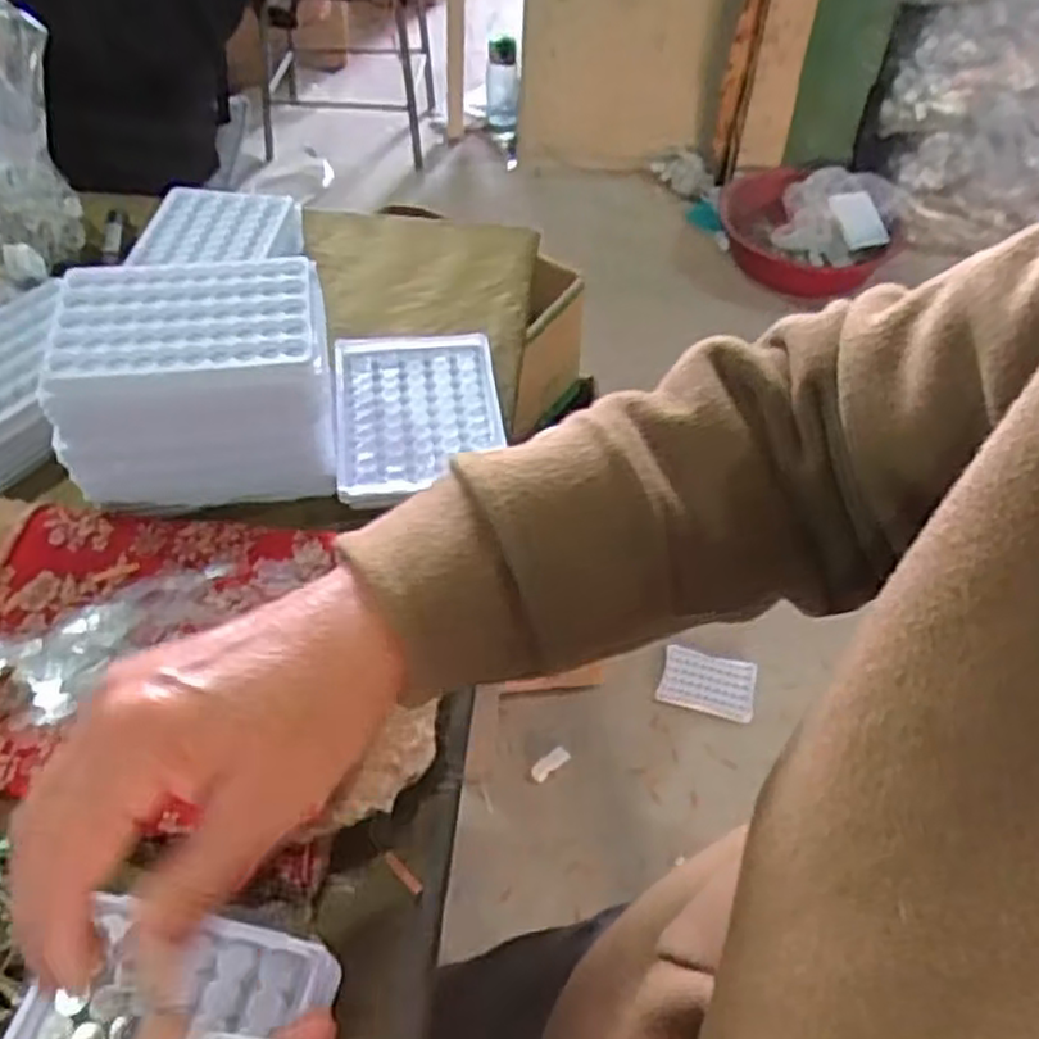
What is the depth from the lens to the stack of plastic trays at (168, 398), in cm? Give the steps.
Edges: (38, 385), (332, 385)
Real size across the line of sight ~ 15.2 cm
Apparent size = 332 - 38 = 294 px
Focal length ~ 960 px
Depth = focal length * real size / apparent size = 960 * 15.2 / 294 = 49.6 cm
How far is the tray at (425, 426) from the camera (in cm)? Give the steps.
Edges: (390, 337), (390, 505)
Real size across the line of sight ~ 9.8 cm
Apparent size = 505 - 337 = 168 px
Depth = focal length * real size / apparent size = 960 * 9.8 / 168 = 56.0 cm
